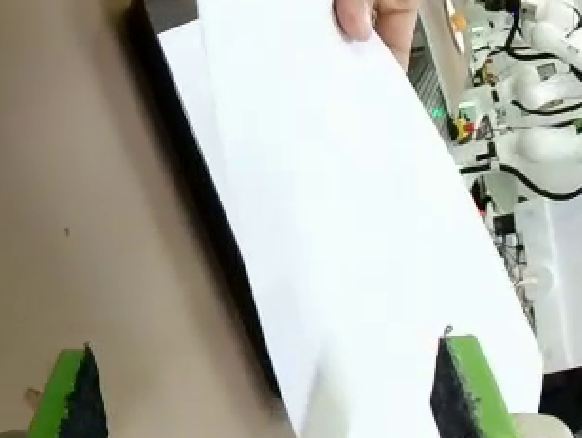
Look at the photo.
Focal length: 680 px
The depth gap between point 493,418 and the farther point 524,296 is 2282 millimeters.
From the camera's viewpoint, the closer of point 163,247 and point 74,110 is point 74,110.
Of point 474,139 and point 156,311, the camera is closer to point 156,311.
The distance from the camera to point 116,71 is 453 millimeters.
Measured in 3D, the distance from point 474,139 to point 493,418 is 2555 millimeters.
